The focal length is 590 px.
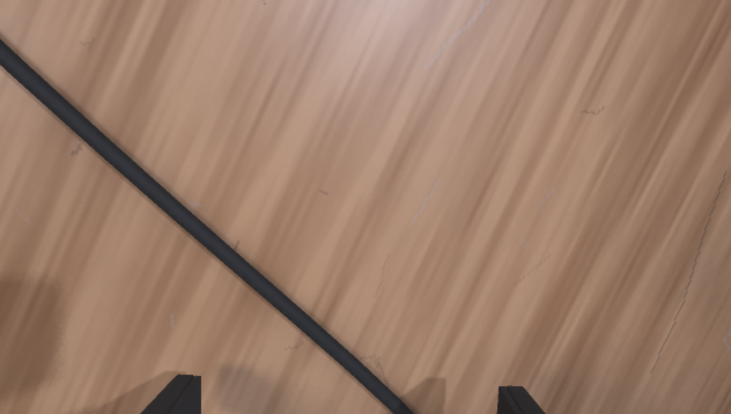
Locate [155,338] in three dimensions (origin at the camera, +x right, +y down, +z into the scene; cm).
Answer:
(-5.8, 3.6, 16.0)

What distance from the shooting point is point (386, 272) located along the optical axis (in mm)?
172

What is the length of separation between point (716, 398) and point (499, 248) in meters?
0.10

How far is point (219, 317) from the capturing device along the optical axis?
16.3cm

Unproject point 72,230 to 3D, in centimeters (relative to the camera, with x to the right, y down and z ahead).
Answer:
(-7.6, 0.6, 15.1)

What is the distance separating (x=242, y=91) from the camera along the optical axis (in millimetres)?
155

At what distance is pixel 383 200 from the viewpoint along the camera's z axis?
16.8cm

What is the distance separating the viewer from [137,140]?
151mm

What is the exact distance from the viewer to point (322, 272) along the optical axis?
0.549ft

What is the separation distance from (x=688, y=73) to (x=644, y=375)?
9.8cm

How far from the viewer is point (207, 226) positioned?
0.16 metres

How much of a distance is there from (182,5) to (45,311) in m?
0.09

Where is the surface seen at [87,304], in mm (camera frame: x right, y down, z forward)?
(-74, 26, 154)

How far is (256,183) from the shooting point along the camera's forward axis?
0.16 metres

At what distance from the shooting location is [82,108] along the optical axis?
14.7cm
